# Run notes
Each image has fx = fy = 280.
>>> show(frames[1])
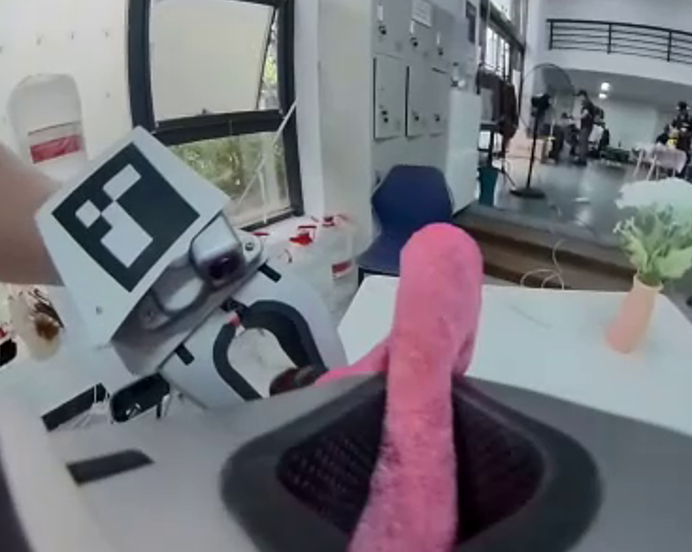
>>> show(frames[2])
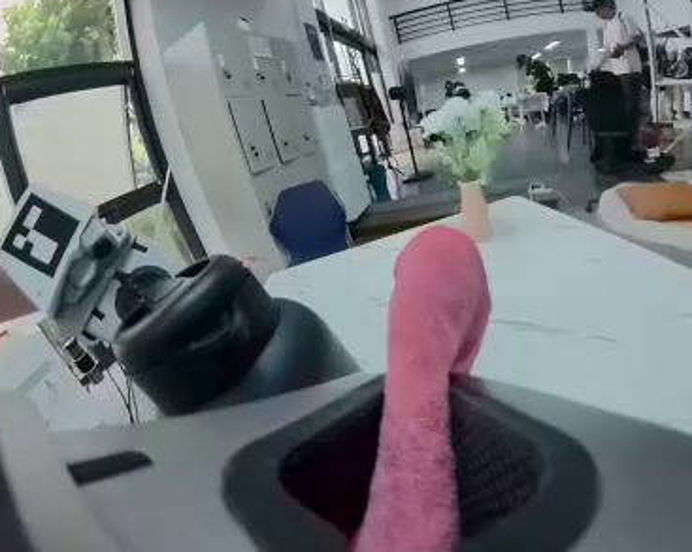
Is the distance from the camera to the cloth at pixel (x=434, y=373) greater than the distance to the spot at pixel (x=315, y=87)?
no

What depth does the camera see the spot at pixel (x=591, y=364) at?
Roughly 23.3cm.

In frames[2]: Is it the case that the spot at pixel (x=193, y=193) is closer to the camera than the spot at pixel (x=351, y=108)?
yes

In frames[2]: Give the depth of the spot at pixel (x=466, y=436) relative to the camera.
7.7cm.

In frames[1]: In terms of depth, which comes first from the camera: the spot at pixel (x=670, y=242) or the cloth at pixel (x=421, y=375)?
The closer one is the cloth at pixel (x=421, y=375).

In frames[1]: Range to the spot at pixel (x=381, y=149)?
That's 147.5cm.

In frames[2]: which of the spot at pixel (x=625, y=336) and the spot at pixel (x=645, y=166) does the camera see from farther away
That would be the spot at pixel (x=645, y=166).

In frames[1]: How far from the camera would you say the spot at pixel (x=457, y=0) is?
193.3cm.

